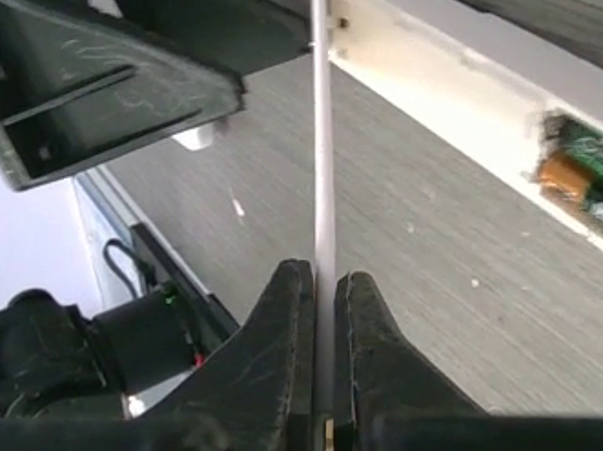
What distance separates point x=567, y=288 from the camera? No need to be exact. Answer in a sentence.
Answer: From the viewpoint of this photo, point x=567, y=288 is 22cm away.
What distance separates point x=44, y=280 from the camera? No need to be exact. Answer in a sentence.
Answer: From the viewpoint of this photo, point x=44, y=280 is 88cm away.
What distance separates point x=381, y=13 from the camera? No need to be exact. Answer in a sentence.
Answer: From the viewpoint of this photo, point x=381, y=13 is 21cm away.
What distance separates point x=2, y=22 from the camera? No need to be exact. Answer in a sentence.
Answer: From the viewpoint of this photo, point x=2, y=22 is 26cm away.
